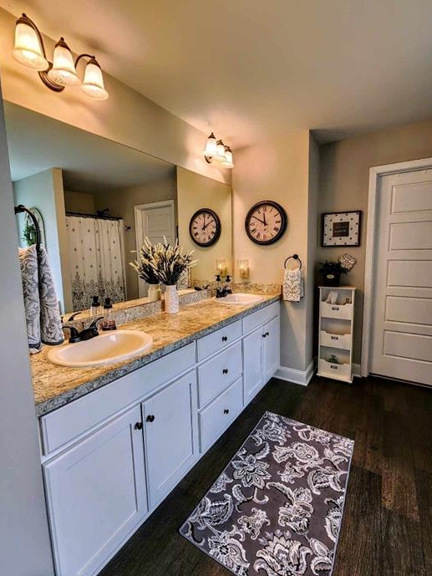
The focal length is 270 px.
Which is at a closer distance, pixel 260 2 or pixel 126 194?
pixel 260 2

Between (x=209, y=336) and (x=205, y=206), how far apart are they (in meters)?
1.49

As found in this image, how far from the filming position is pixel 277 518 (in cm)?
146

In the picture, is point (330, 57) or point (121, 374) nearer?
point (121, 374)

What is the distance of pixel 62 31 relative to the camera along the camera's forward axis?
131 cm

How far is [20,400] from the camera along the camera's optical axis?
828mm

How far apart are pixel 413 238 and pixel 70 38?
307 centimetres

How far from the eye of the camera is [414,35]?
1449 mm

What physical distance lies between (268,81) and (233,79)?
0.77ft

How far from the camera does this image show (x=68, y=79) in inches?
52.2

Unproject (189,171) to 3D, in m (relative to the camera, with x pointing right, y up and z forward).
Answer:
(-0.25, 1.05, 2.42)

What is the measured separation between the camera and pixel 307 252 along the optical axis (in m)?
2.69

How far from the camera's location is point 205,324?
5.86 feet

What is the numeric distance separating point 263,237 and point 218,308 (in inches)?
39.9

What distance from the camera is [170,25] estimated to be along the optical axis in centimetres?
131

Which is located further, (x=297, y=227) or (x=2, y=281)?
(x=297, y=227)

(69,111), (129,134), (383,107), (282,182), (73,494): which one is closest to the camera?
(73,494)

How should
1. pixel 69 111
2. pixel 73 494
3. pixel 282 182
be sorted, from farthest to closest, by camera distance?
pixel 282 182
pixel 69 111
pixel 73 494

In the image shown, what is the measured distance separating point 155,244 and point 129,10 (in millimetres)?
1329

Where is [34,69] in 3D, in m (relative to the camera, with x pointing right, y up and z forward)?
(-0.89, 1.06, 1.27)

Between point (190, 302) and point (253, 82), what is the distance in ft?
5.77

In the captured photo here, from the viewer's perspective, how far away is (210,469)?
1.77 metres

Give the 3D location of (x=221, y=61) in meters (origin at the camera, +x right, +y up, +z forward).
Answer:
(0.03, 1.33, 1.57)
